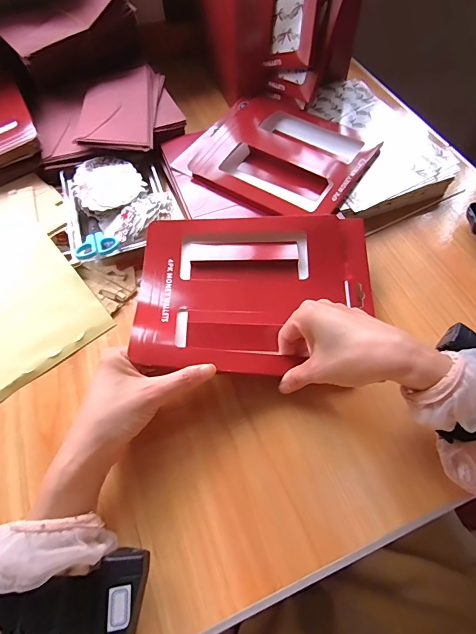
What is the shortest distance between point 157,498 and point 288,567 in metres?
0.12

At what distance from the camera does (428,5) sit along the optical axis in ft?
4.44

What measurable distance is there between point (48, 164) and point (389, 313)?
1.597 ft

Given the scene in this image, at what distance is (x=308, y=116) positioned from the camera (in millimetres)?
559

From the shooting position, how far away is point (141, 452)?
14.48 inches

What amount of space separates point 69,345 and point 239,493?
237 millimetres

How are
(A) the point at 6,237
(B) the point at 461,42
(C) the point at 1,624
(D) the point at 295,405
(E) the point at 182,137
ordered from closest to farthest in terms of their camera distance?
(C) the point at 1,624
(D) the point at 295,405
(A) the point at 6,237
(E) the point at 182,137
(B) the point at 461,42

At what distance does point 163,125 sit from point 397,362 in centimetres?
47.6

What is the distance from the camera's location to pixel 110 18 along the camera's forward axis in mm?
576

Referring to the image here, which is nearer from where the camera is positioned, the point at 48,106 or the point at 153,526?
the point at 153,526

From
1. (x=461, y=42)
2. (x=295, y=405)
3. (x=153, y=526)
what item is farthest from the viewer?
(x=461, y=42)

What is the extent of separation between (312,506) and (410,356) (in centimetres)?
16.1

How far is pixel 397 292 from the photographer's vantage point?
1.457ft

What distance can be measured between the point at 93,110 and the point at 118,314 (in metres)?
0.32

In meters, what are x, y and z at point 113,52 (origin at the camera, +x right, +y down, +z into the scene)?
(-0.204, -0.437, 0.610)

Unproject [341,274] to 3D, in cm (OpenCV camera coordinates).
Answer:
(12.0, -4.9, 43.1)

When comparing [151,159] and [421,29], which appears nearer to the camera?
[151,159]

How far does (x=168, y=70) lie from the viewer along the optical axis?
28.30 inches

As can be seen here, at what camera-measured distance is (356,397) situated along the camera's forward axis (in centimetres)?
38.0

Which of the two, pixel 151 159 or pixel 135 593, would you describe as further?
pixel 151 159

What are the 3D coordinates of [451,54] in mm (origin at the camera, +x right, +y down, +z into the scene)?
(838, -1029, 1397)

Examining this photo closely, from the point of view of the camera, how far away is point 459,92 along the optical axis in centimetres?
147.1

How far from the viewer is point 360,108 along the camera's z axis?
22.87 inches
